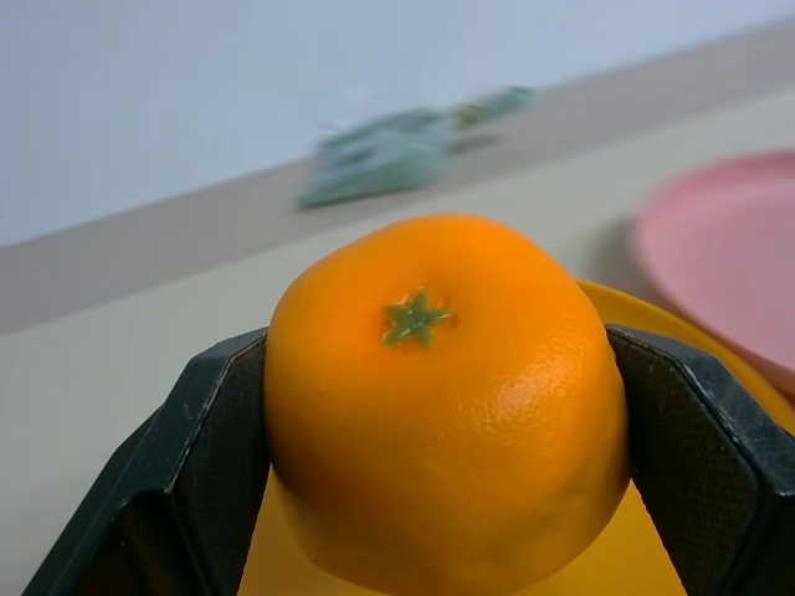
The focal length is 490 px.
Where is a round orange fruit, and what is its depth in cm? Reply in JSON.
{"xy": [445, 410], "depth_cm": 6.9}
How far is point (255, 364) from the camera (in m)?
0.08
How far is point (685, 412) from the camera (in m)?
0.07
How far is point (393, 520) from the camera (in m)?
0.07
